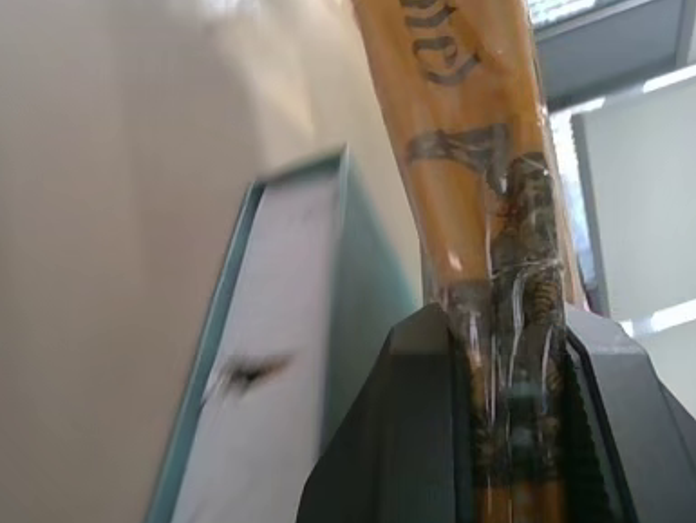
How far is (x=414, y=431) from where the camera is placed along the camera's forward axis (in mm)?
69

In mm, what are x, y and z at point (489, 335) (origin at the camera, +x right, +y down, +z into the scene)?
(16, 8, 77)

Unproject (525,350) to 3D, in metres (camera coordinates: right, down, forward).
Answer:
(0.019, 0.010, 0.076)

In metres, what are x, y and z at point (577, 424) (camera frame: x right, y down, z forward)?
(0.023, 0.017, 0.070)

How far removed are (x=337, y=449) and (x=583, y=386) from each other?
2.6 centimetres

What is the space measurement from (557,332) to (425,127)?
32mm

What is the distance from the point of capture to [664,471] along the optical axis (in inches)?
2.43

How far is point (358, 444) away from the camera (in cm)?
7.4

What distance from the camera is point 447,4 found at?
94 millimetres

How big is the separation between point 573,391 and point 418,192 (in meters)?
0.032

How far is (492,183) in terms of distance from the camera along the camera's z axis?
86mm

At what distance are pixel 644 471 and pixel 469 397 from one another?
0.020 m

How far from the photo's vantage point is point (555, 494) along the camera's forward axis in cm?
6.9

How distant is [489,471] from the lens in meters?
0.071

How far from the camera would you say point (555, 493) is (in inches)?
2.72

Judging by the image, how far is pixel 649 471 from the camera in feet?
0.201
